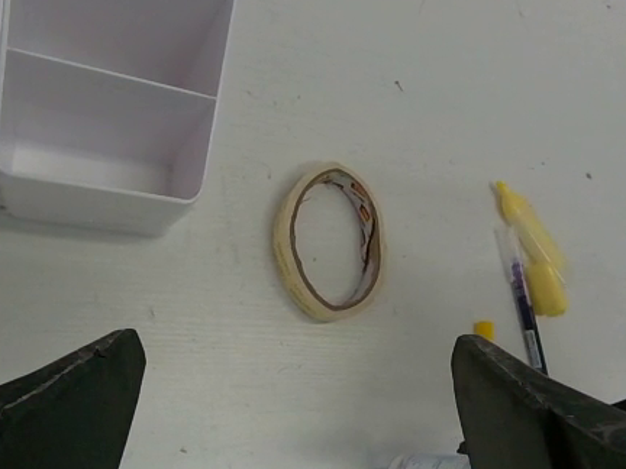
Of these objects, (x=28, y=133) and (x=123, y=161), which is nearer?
(x=28, y=133)

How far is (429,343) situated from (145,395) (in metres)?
0.198

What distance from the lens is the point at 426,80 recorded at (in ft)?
1.537

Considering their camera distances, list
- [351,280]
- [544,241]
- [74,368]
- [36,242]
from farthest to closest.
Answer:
1. [544,241]
2. [351,280]
3. [36,242]
4. [74,368]

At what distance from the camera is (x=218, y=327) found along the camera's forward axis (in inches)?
13.51

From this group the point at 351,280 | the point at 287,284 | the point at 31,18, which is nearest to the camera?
the point at 31,18

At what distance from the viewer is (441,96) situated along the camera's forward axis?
1.541 feet

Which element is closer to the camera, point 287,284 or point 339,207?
point 287,284

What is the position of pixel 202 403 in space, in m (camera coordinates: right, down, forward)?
(-0.065, 0.099, 0.327)

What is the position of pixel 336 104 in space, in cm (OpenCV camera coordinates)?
(1.8, -9.4, 42.4)

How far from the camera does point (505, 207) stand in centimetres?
45.9

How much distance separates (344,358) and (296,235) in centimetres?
8.8

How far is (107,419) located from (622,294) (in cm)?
49.3

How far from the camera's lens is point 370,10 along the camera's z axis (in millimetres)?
463

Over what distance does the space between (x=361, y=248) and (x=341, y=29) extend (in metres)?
0.172

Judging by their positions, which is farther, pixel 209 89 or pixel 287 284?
pixel 287 284

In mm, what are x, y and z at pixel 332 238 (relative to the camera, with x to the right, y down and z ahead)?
(13, 3, 393)

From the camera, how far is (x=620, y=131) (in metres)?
0.558

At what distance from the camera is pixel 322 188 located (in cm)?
40.0

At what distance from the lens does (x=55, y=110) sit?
290 millimetres

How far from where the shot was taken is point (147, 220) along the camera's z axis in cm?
31.3

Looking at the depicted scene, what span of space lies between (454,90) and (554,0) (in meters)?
0.183

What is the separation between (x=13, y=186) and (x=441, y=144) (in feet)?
1.019
